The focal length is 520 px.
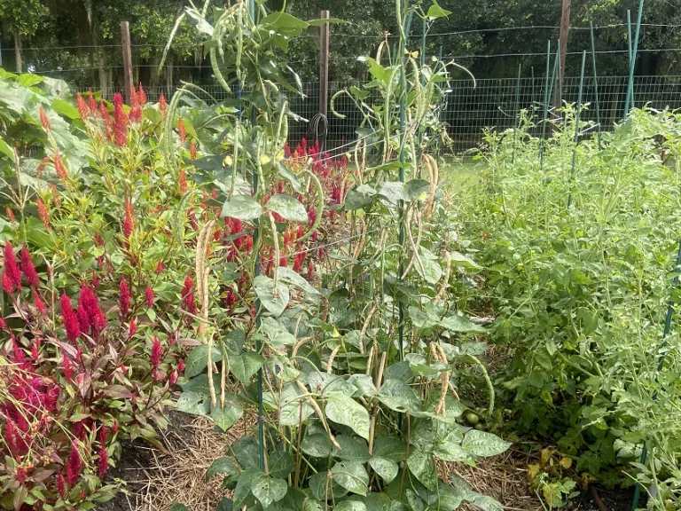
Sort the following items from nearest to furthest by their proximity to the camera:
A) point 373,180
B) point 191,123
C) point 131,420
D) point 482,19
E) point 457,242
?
1. point 373,180
2. point 131,420
3. point 457,242
4. point 191,123
5. point 482,19

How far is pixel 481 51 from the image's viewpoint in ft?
57.3

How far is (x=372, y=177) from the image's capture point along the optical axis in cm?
138

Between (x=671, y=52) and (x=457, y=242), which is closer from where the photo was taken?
(x=457, y=242)

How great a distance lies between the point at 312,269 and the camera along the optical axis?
269 cm

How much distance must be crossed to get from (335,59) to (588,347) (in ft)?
46.6

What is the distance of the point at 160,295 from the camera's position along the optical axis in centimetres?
186

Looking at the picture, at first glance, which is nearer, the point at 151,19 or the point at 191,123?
the point at 191,123

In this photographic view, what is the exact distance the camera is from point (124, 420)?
1.60 metres

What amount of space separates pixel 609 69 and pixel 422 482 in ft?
56.6

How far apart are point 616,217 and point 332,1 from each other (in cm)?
1700

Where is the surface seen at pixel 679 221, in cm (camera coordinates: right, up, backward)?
(103, 10, -159)

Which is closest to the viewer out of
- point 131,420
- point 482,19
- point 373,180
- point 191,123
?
point 373,180

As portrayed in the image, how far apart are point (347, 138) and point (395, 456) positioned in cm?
982

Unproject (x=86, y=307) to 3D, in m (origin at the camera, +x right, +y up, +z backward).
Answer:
(-0.67, -0.14, -1.38)

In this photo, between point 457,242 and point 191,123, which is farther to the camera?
point 191,123

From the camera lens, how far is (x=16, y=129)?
2.44m

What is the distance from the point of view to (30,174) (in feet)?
7.95

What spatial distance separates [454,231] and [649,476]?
992 mm

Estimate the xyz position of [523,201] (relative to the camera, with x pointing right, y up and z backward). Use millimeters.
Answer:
(961, 281, -2748)

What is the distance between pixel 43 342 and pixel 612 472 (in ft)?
6.57

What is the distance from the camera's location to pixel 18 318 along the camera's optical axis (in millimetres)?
1918

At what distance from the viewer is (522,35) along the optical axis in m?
17.2
